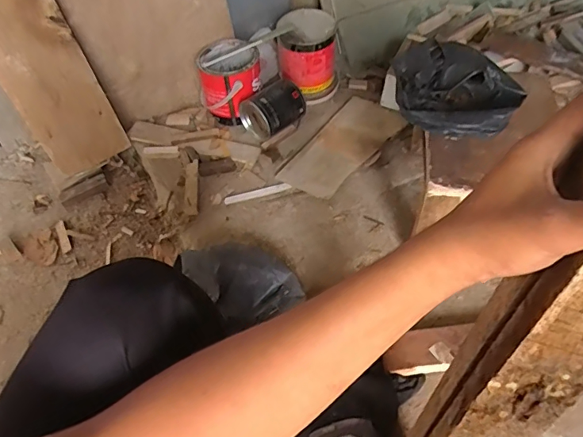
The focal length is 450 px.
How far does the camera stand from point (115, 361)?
0.994 feet

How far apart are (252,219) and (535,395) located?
67.5 centimetres

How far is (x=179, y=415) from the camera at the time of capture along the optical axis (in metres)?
0.26

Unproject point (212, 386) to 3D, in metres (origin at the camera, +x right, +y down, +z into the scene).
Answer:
(-0.046, 0.098, 0.268)

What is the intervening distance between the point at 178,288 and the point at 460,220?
0.20m

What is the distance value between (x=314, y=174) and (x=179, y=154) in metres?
0.33

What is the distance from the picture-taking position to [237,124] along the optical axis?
113.8cm

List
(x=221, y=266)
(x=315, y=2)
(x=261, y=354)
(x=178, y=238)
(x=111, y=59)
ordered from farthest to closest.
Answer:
(x=315, y=2) > (x=111, y=59) > (x=178, y=238) > (x=221, y=266) > (x=261, y=354)

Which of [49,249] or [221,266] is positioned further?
[49,249]

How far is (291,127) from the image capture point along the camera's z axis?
3.613ft

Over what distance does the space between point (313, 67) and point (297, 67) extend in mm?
41

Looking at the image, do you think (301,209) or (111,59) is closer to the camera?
(301,209)

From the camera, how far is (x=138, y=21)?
41.35 inches

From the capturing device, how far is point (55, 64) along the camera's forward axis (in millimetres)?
979

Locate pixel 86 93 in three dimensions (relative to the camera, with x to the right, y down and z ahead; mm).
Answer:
(-470, -286, 1001)

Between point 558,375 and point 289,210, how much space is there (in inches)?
26.95

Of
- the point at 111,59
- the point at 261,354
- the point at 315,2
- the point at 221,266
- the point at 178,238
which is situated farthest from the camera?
the point at 315,2

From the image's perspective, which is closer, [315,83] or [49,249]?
[49,249]

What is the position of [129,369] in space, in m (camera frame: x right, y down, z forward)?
(-0.109, 0.101, 0.304)

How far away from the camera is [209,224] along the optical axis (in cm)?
94.4

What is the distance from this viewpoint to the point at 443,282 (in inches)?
10.98

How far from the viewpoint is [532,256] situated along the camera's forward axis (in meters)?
0.25

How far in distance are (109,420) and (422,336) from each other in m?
0.59
